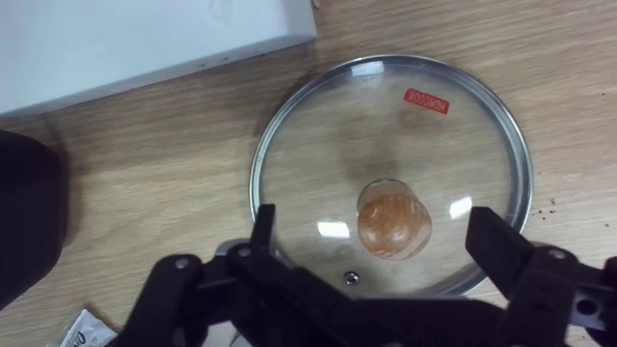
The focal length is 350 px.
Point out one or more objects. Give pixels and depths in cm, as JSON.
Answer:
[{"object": "white packet", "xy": [88, 330], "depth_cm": 27.1}, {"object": "lid", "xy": [337, 163], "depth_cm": 23.0}]

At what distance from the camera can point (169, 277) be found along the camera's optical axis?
100mm

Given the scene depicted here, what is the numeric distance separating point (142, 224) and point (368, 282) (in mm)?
166

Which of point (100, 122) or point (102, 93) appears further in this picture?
point (100, 122)

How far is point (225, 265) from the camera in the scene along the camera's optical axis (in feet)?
0.369

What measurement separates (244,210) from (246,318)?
0.442 feet

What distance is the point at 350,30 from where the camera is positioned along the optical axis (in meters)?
0.209

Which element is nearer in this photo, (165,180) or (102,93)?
(102,93)

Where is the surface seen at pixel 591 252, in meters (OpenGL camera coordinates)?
(0.184, -0.050, -0.230)

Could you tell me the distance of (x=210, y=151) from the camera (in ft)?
0.776

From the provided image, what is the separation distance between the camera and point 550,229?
0.229 m

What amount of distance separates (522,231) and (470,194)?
3.8 cm

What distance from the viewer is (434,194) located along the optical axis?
0.230 m

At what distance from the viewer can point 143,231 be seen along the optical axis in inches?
10.07

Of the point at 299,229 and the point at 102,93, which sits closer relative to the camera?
the point at 102,93

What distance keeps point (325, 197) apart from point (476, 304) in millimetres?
148

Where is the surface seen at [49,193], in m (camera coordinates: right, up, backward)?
(-0.167, -0.011, -0.229)

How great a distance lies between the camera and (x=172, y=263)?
105 mm
